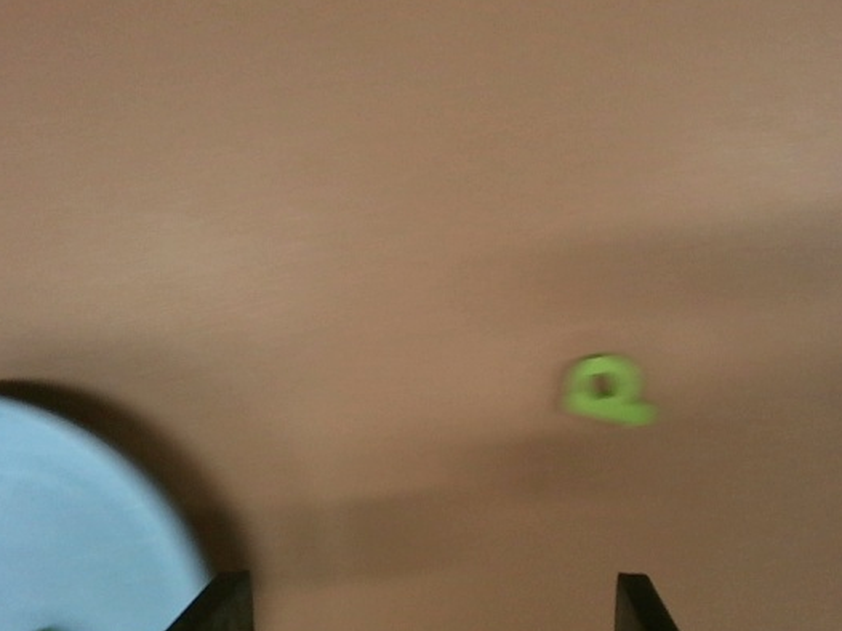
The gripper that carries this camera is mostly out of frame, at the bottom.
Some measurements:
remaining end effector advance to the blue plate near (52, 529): 98mm
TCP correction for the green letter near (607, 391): right by 64mm; up by 48mm
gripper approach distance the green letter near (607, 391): 88mm
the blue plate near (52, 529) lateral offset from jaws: left by 170mm
